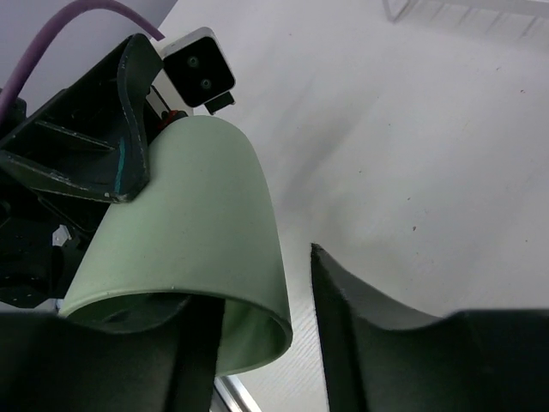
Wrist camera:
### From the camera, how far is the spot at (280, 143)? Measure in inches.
Close to 14.5 inches.

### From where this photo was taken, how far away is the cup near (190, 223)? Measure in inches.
Its depth is about 4.1 inches.

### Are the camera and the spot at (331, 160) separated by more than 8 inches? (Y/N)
Y.

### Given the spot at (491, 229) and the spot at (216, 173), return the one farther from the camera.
The spot at (491, 229), it's more distant.

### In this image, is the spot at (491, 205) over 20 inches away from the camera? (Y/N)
N.

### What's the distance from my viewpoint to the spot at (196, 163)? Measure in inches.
Around 5.0 inches.

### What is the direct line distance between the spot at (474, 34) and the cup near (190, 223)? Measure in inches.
Roughly 12.8 inches in a straight line.

